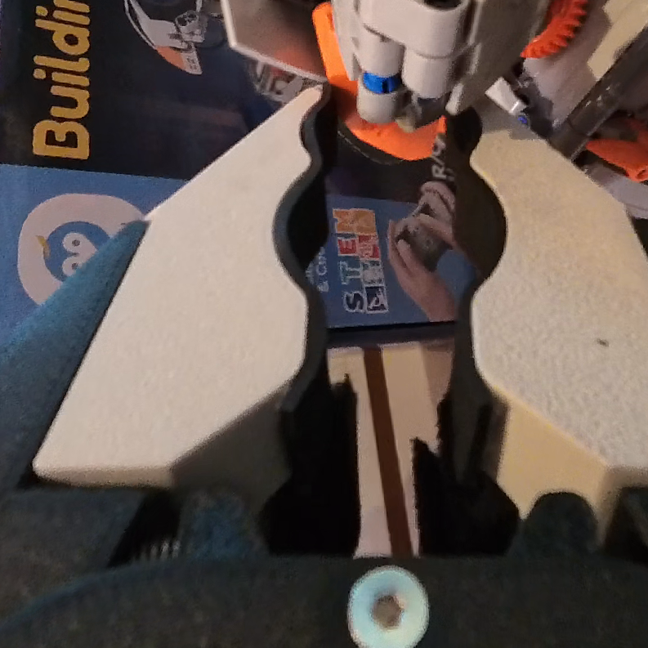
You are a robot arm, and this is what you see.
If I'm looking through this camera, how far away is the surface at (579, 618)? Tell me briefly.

54 millimeters.

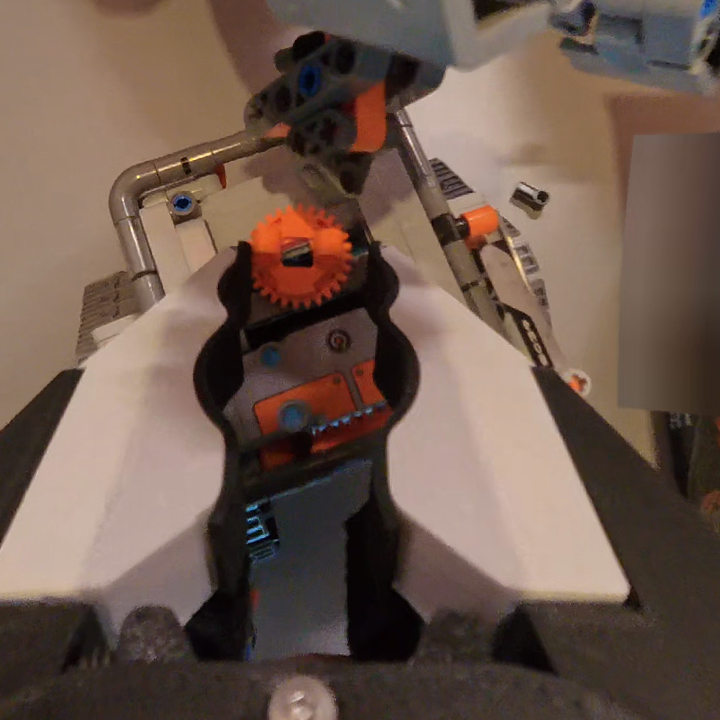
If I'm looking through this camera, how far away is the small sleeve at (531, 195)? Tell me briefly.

275 millimeters.

